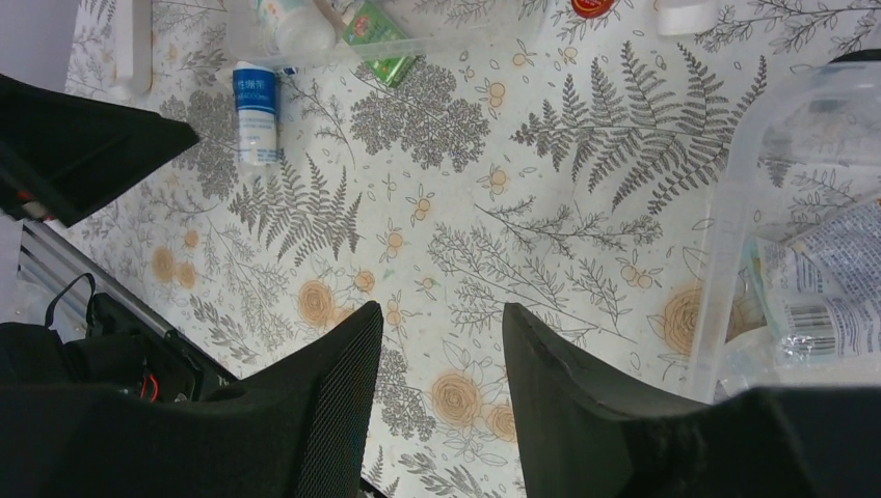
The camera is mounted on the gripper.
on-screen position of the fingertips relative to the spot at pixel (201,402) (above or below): above
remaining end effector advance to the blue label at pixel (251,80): 26.1 cm
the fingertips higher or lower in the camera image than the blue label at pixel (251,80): lower
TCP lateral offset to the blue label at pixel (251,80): left 15.7 cm
